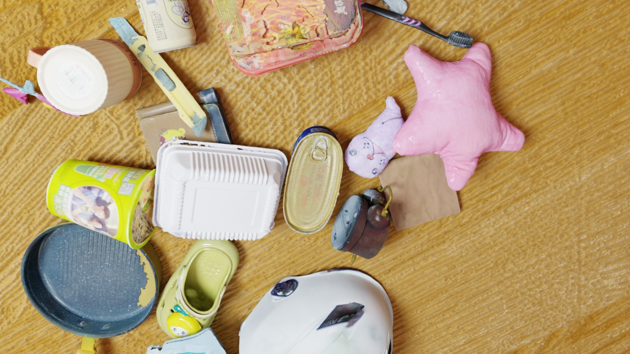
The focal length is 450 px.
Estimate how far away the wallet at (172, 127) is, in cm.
61.2
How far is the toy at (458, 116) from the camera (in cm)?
58.1
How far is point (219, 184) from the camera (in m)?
0.573
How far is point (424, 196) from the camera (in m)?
0.644
